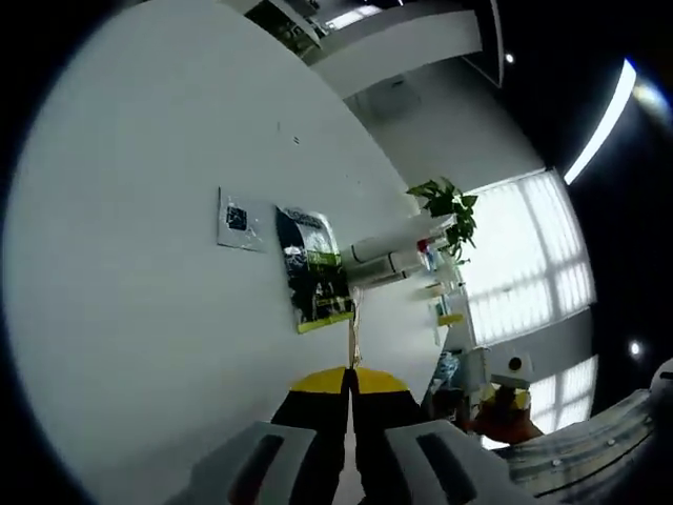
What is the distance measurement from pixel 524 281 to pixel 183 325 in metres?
2.660

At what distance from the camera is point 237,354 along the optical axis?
15.6 cm

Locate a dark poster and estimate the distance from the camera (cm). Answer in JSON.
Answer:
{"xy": [312, 269], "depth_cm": 27.3}

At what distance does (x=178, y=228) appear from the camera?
139 millimetres

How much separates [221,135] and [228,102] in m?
0.077

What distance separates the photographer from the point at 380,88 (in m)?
2.551

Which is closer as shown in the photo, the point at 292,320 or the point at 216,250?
the point at 216,250

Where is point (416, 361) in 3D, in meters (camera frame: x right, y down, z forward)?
(0.194, 0.260, 0.549)

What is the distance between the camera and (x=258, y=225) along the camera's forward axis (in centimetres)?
22.1

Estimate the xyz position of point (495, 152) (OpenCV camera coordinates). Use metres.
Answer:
(1.764, -1.349, 1.922)

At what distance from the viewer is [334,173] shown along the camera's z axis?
44.2 cm

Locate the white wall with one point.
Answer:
[136, 262]

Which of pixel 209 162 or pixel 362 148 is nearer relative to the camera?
pixel 209 162

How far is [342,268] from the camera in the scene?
0.326 meters

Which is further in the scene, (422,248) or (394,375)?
(394,375)

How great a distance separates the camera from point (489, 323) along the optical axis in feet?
6.581

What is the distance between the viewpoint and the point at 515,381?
237mm

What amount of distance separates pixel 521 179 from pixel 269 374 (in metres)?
2.890

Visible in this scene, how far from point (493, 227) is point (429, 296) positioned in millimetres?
1821
